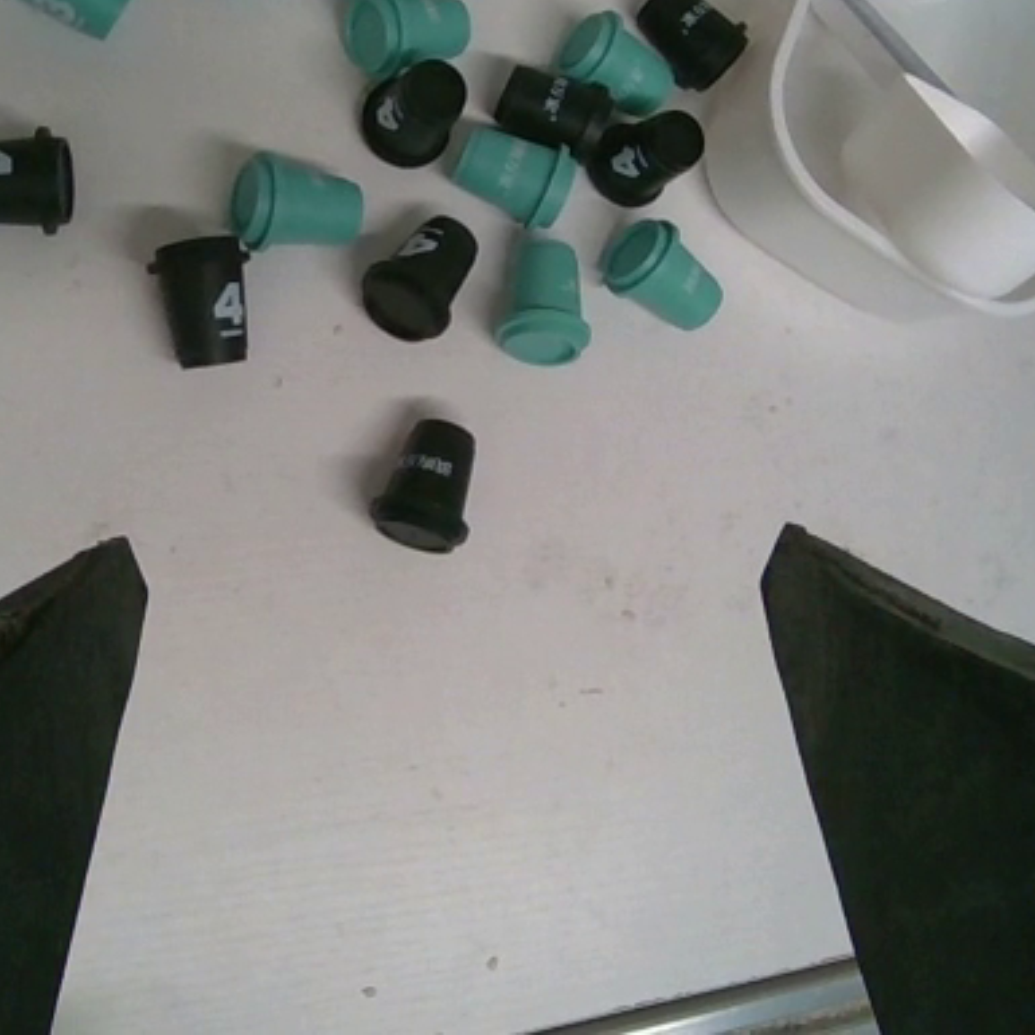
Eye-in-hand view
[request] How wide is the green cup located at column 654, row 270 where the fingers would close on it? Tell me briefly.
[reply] It's about 29 millimetres across.
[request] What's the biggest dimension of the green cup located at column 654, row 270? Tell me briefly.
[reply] Around 52 millimetres long.
